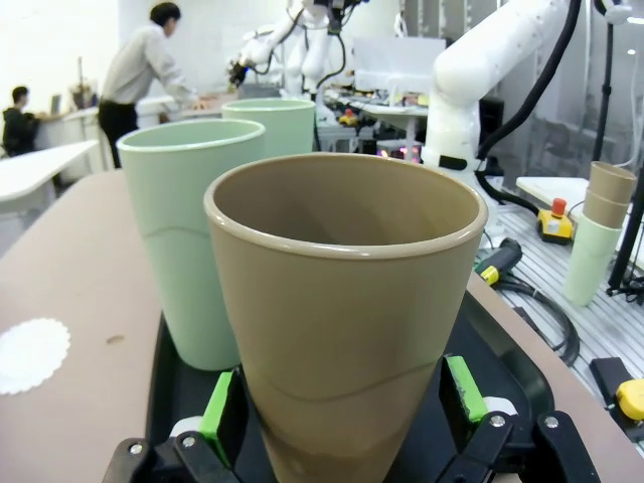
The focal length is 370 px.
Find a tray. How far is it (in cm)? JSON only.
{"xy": [504, 372], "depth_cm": 24.0}
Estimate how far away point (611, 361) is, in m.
0.392
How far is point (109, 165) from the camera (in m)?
3.199
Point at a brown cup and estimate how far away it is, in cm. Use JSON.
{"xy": [607, 213], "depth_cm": 45.3}
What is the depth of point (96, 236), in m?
0.432
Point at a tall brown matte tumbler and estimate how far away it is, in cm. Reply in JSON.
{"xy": [345, 252], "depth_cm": 7.4}
